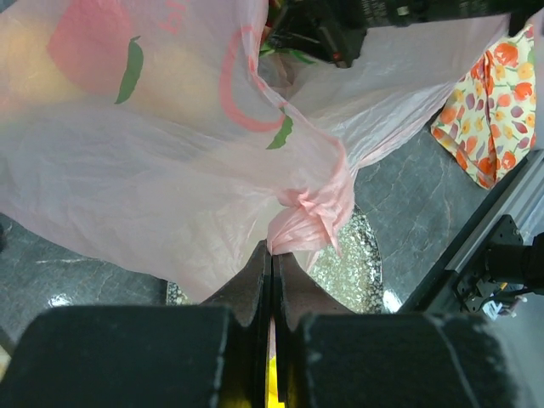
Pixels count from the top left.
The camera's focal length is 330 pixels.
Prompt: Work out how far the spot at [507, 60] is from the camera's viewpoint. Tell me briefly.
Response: Roughly 57.5 centimeters.

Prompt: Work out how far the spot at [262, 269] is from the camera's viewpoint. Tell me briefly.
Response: Roughly 10.8 centimeters.

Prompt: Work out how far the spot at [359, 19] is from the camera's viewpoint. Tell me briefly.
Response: Roughly 23.0 centimeters.

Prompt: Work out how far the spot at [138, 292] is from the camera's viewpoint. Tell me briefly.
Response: Roughly 32.4 centimeters.

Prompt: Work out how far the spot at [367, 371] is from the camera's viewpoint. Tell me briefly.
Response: Roughly 3.0 centimeters.

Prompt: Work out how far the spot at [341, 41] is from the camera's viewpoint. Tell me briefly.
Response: Roughly 24.9 centimeters.

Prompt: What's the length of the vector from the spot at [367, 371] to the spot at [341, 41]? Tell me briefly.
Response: Somewhere around 26.2 centimeters.

